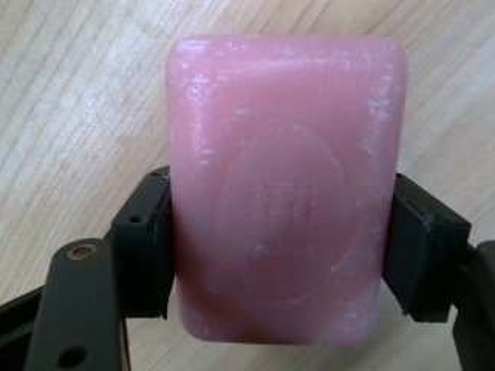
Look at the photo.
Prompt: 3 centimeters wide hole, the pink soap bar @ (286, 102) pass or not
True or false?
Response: false

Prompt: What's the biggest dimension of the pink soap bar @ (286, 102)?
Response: approximately 6.8 centimeters

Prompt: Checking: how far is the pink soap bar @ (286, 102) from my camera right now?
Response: approximately 6.4 centimeters

